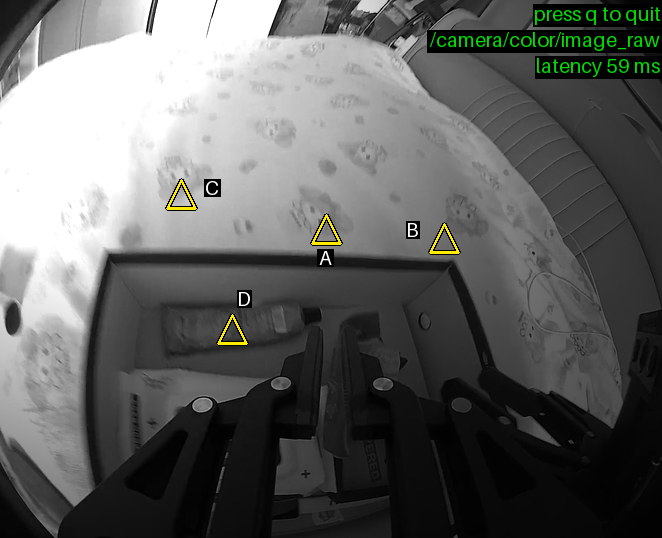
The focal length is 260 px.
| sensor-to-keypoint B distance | 33 cm. |
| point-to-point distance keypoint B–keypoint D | 29 cm. |
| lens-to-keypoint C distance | 27 cm. |
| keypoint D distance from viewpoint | 19 cm. |
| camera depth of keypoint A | 32 cm. |
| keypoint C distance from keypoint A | 19 cm. |
